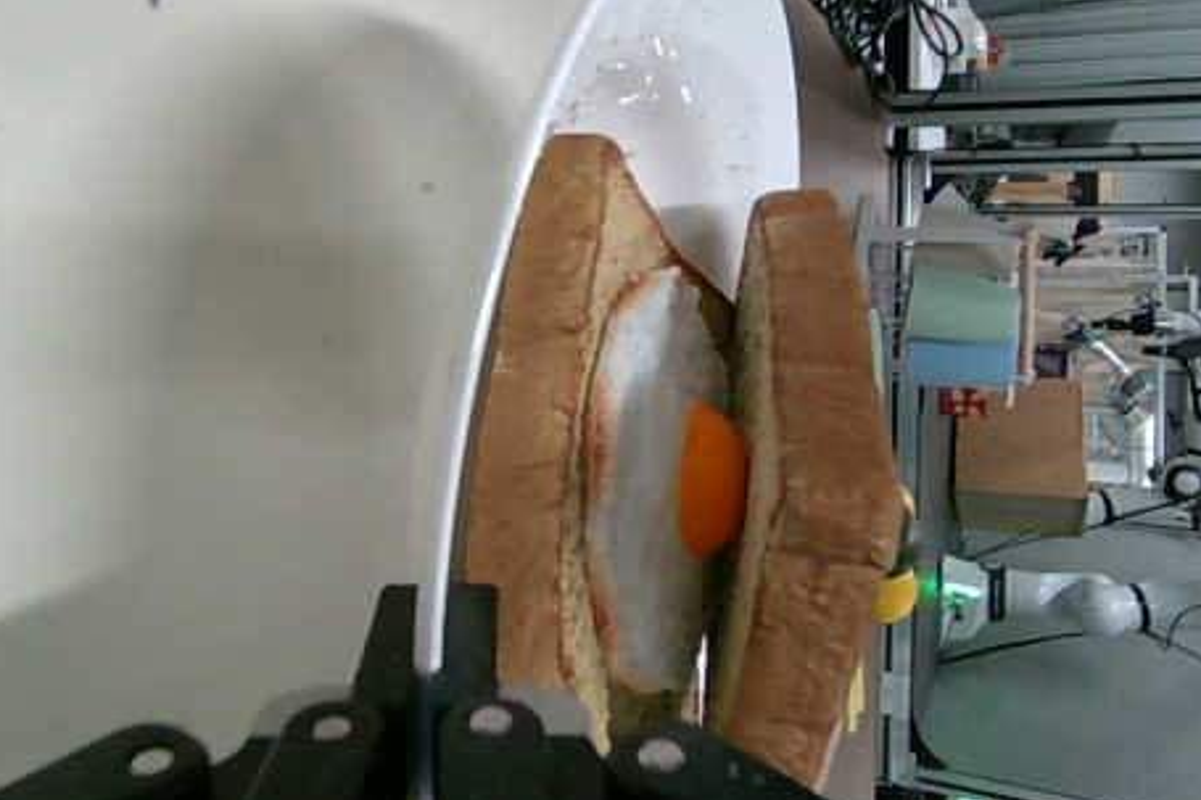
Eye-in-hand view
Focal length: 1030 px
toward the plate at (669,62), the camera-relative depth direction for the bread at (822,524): farther
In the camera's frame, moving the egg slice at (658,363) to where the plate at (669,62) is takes 1.1 cm to the right, 6.7 cm up and 5.5 cm forward.
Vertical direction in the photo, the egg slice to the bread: down.
